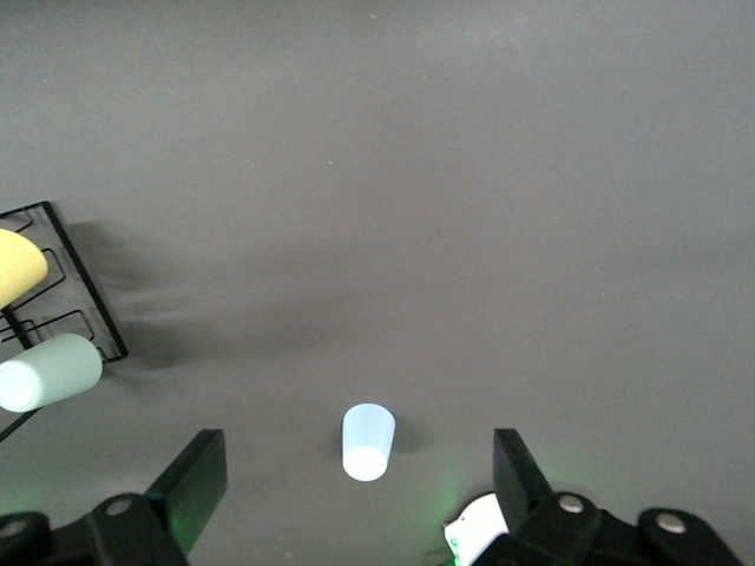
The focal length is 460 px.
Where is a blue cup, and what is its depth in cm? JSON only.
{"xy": [367, 441], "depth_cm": 59.5}
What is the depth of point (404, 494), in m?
0.72
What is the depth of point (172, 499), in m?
0.12
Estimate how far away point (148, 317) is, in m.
0.62
